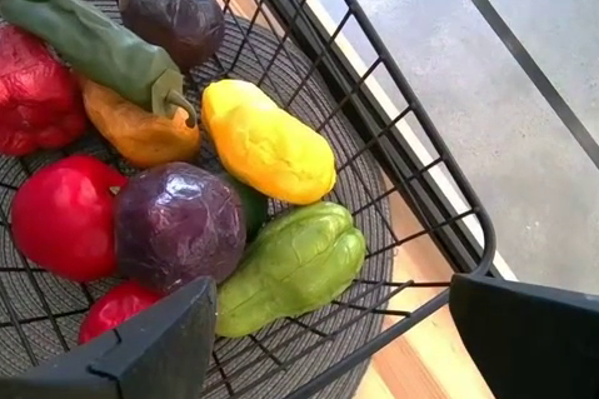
quick one: in the image, would the red fruit at (63, 202) go down or up to get to the green vegetable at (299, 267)?
down

gripper too close to the pepper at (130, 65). which way should it move sideways, left or right?
right

To end up at the red fruit at (63, 202), should the green vegetable be nudged left or right?
left

